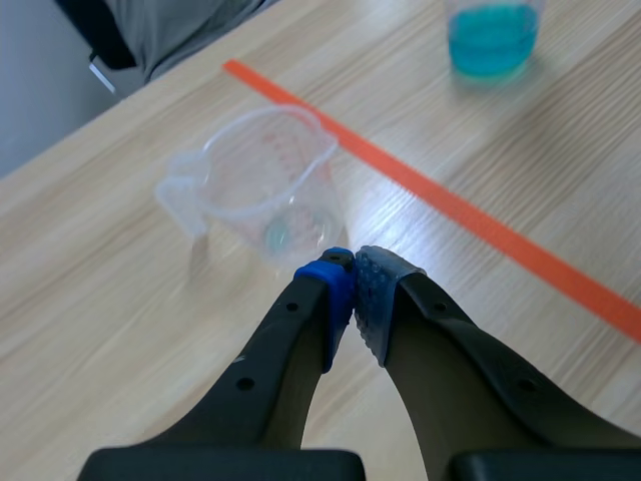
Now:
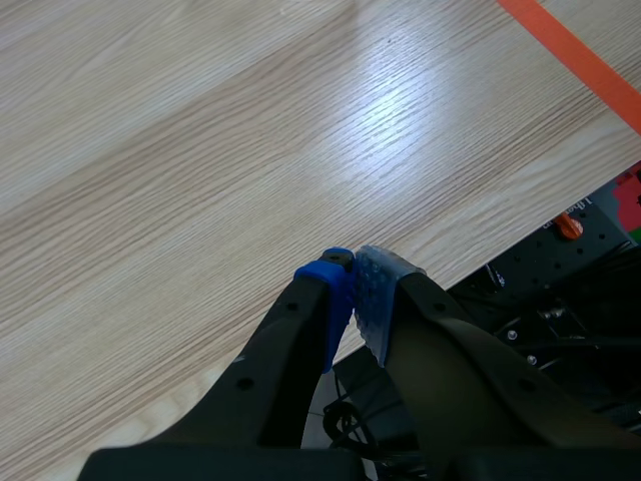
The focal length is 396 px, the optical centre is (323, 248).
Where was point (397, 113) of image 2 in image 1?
hidden
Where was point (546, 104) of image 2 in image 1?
[566, 347]
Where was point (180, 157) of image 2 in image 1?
hidden
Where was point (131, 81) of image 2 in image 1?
[136, 369]
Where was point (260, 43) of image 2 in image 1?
[260, 313]
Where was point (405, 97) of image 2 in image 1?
hidden
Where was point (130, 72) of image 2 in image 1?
[136, 358]
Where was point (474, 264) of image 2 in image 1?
out of view
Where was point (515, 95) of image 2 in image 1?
[530, 341]
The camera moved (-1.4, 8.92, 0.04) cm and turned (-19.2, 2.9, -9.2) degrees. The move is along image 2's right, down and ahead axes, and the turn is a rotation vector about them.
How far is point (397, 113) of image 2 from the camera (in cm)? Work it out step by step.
Match in image 1: hidden, so can't triangulate
Estimated depth ≈ 25.2 cm
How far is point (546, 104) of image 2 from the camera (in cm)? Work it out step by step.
Match in image 1: (566, 347)
Lens distortion: small
With the camera's turn undone = (566, 347) rotated by (19.2, -2.9, 9.2) degrees = (523, 245)
Disparity in y = 245 - 104 = 141 px
Pixels from centre = 245 - 248 = -3 px
Depth = (focal length × move down - pixels from centre × move ahead) / disparity = (396 × 8.92 - (-3) × 0.04) / 141 = (3532.32 - (-0.12)) / 141 = 3532.44 / 141 = 25.1 cm
